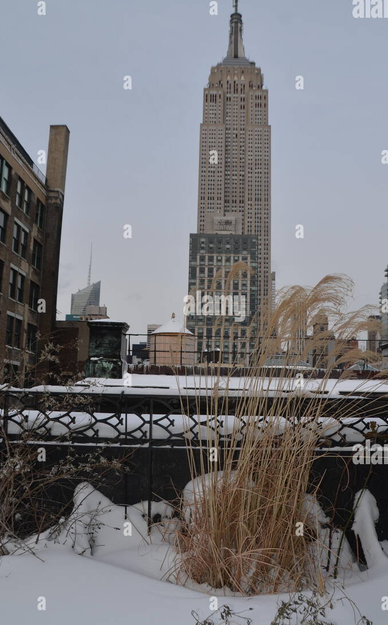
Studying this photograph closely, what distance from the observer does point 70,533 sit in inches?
105

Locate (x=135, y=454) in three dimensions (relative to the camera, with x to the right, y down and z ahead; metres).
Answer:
(-0.36, 0.89, 2.88)

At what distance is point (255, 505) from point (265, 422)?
439 mm

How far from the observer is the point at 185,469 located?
9.33ft

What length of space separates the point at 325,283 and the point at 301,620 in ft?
5.08

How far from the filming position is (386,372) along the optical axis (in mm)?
2417

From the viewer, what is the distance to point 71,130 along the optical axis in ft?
91.3

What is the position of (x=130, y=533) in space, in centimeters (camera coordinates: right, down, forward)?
(-37, 131, 270)

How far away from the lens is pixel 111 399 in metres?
2.97

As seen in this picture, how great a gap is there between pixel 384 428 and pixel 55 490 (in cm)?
210

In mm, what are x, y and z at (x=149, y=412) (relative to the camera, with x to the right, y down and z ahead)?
(-273, 624, 2873)

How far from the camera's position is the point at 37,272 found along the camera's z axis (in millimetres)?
24585

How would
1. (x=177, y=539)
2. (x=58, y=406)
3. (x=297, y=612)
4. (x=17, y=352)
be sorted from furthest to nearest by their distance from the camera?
1. (x=17, y=352)
2. (x=58, y=406)
3. (x=177, y=539)
4. (x=297, y=612)

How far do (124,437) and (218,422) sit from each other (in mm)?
713

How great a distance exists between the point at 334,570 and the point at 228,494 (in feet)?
2.26

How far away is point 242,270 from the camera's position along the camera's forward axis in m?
2.49

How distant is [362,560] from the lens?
2614 mm

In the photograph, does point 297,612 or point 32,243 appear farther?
point 32,243

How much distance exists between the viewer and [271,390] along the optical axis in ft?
8.85

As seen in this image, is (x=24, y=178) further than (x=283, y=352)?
Yes

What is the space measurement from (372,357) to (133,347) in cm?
590

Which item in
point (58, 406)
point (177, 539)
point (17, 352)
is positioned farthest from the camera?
point (17, 352)

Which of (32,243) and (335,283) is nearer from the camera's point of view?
(335,283)
